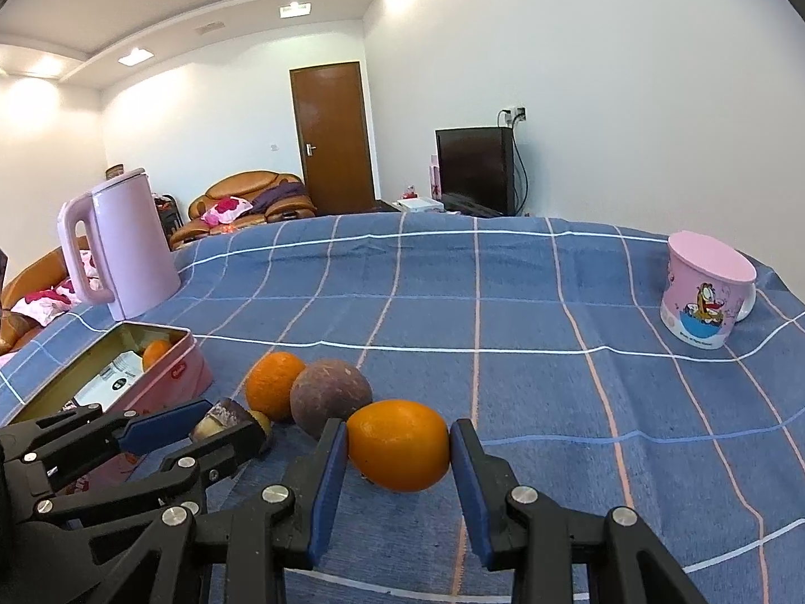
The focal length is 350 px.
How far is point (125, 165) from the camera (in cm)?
290.6
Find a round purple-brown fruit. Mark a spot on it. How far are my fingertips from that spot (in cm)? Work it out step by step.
Where the fingertips would meet: pixel (399, 433), depth ≈ 12.9 cm
Round purple-brown fruit: pixel (331, 389), depth ≈ 17.7 cm
Ahead = object depth - fingertip depth = 17.7 - 12.9 = 4.8 cm
Right of the fingertips ≈ -3.5 cm
Down from the fingertips ≈ -1.0 cm
Straight-line distance = sqrt(ahead^2 + right^2 + down^2) = sqrt(4.8^2 + (-3.5)^2 + (-1.0)^2) = 6.0 cm
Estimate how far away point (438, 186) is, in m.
2.20
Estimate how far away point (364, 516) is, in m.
0.16
